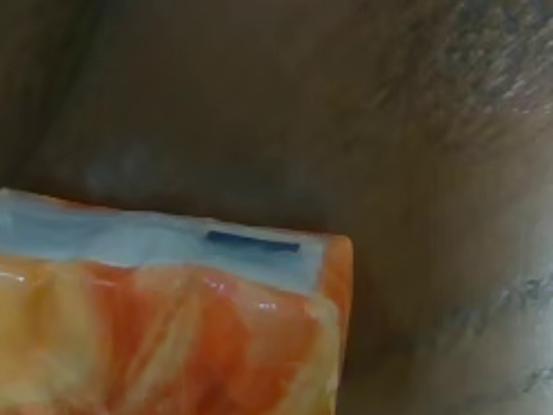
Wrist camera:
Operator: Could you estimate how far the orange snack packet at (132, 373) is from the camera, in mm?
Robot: 88
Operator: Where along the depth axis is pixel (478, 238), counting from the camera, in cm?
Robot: 10
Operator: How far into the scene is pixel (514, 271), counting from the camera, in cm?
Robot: 10
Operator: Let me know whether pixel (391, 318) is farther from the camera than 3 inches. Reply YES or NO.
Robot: YES
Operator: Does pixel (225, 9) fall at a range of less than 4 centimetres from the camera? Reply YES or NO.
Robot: NO
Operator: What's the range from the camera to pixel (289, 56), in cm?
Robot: 9
